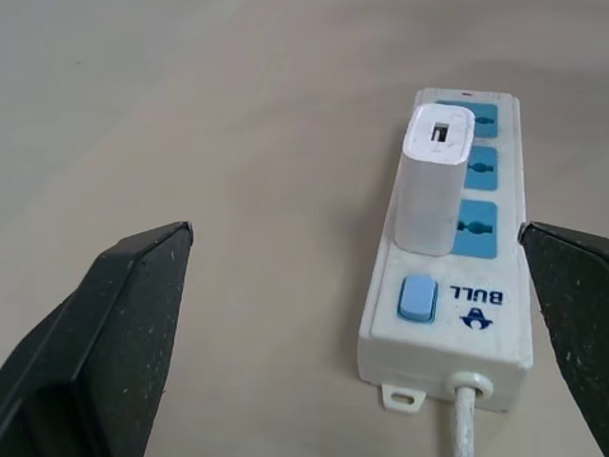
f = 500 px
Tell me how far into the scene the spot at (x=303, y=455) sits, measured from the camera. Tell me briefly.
The spot at (x=303, y=455) sits about 16.7 cm away.
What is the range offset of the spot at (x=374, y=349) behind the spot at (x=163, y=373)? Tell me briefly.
Just about 8.1 cm.
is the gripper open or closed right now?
the gripper is open, with its two fingers spread wide apart.
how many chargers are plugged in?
one
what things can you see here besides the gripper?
a white power strip and a white usb charger
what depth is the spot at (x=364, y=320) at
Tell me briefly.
I'd say 16.7 cm.
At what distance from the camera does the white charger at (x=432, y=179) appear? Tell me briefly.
16.1 cm from the camera.
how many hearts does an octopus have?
three hearts
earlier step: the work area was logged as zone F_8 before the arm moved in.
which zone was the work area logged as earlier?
zone F_8
